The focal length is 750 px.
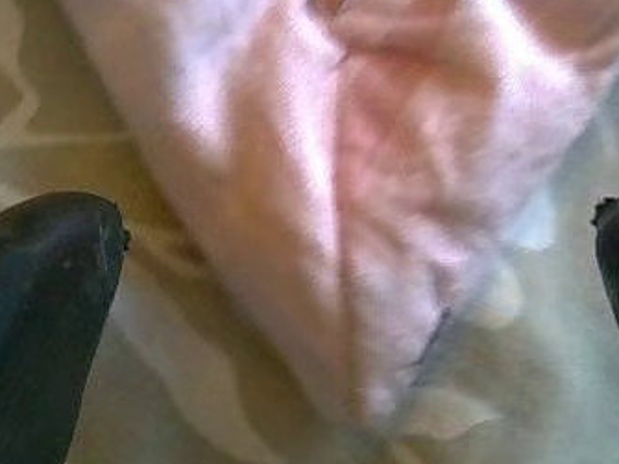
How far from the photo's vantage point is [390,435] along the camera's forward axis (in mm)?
115

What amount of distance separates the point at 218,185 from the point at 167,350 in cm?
2.9

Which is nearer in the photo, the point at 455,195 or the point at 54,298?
the point at 54,298

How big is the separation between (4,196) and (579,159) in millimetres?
97

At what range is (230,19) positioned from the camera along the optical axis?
10.4 cm

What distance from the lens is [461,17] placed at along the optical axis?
4.28 inches

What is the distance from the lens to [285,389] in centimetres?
11.6

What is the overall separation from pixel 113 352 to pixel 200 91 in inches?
1.67

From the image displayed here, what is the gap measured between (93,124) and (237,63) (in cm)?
3.2

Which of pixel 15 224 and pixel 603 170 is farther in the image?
pixel 603 170

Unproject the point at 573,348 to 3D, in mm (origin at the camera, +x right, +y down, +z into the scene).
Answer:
(42, 18, 117)

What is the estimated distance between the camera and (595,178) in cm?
12.9

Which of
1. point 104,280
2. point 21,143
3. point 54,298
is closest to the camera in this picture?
point 54,298

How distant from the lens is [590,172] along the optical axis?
0.129m

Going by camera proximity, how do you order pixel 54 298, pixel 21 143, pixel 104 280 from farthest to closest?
pixel 21 143
pixel 104 280
pixel 54 298

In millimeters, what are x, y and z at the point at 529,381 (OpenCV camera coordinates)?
(34, 23, 115)

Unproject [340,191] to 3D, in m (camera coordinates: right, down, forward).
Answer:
(0.004, -0.006, 0.103)

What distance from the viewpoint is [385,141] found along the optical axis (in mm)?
106

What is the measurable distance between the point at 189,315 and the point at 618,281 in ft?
0.208

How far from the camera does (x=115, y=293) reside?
11.7 cm

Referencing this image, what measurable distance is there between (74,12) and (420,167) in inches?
2.14

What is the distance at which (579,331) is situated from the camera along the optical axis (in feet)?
0.386
